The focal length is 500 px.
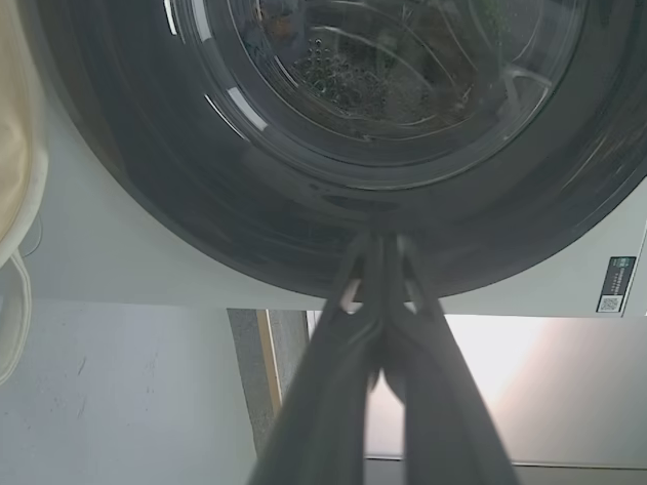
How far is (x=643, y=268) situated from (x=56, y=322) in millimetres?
775

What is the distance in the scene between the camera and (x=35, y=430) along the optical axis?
781 mm

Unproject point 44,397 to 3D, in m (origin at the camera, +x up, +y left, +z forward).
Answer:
(-0.218, 0.394, 0.793)

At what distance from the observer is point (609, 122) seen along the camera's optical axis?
34.1cm

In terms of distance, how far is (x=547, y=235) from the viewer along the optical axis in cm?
38.0

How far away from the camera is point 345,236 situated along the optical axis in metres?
0.431

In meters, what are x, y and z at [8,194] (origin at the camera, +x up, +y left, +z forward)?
(0.037, 0.230, 0.399)

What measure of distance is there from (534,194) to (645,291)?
152 millimetres

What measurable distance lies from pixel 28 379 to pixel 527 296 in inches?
26.47

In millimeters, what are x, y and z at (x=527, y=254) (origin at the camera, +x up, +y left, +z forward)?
(-11, -161, 387)

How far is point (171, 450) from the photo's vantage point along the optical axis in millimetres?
1193

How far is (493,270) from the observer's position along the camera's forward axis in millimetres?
397

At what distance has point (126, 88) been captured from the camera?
39.2 cm

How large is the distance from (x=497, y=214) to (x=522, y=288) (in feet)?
0.254

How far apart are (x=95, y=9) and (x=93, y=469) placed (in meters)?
0.809

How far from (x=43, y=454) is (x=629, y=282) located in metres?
0.815

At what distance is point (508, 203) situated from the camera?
0.391 m

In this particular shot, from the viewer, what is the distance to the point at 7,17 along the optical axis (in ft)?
1.314
